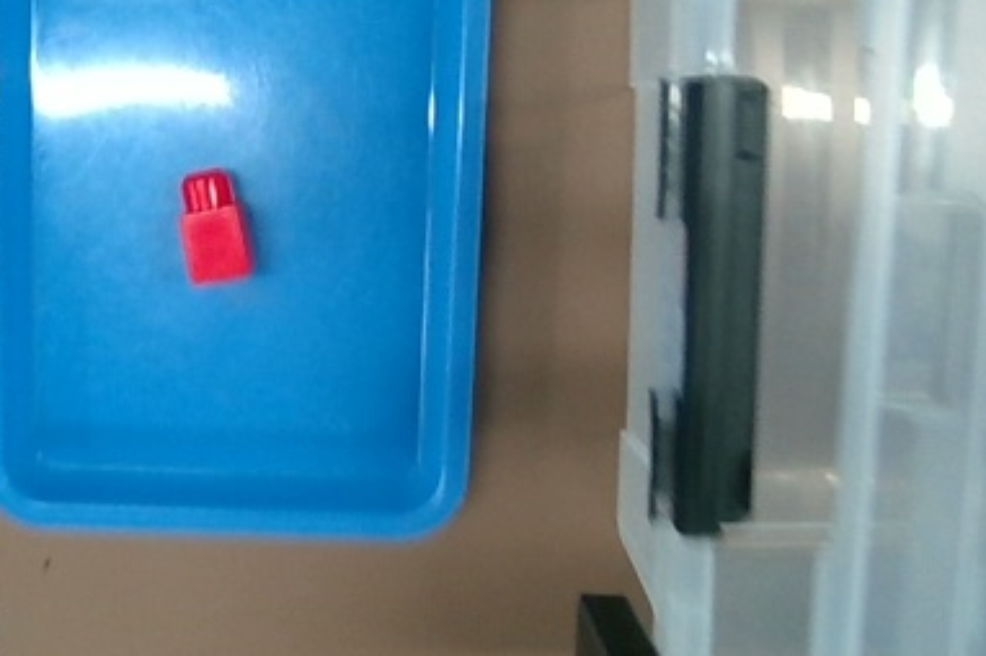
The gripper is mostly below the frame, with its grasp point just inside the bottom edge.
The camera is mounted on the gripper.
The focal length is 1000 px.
1. Based on the hand-eye camera, up or down to aim at the blue tray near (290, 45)?
up
2. How far is the blue tray beyond where the jaws currently end, along the gripper axis, in millimetres?
385 millimetres
